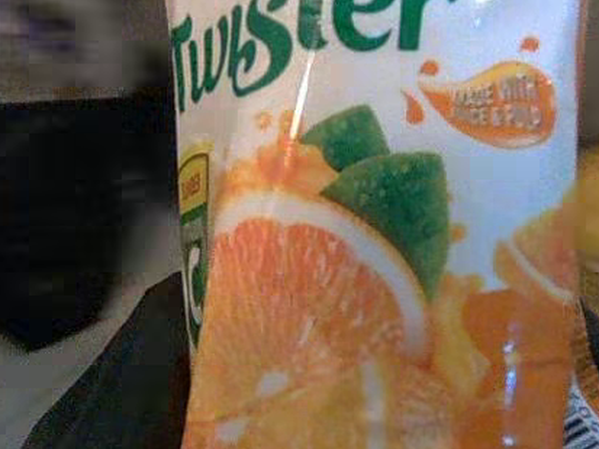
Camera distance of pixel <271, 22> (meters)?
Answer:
approximately 0.064 m
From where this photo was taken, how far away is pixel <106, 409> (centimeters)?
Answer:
approximately 6.4 cm
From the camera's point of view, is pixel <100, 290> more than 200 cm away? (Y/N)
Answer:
N
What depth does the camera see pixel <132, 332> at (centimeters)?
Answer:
approximately 7.5 cm
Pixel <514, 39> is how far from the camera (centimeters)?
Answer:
approximately 6.1 cm
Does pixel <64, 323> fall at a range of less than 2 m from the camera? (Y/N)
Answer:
Y
